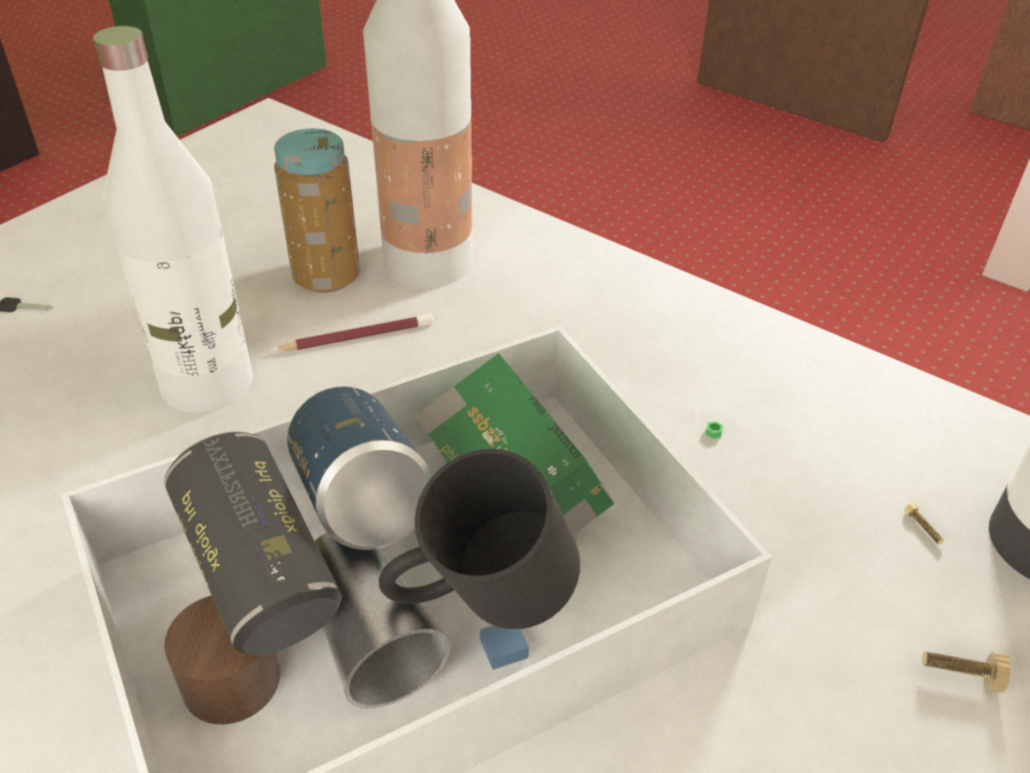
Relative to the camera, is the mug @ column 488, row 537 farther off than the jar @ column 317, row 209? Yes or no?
no
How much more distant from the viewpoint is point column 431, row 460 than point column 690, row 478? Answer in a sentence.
Relative to point column 690, row 478, point column 431, row 460 is further back by 103 mm.
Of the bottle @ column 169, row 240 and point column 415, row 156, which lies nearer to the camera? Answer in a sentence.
Of point column 415, row 156 and the bottle @ column 169, row 240, the one nearer the lens is the bottle @ column 169, row 240.
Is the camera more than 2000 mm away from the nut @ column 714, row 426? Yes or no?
no
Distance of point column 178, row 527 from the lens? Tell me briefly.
The camera depth at point column 178, row 527 is 712 mm.
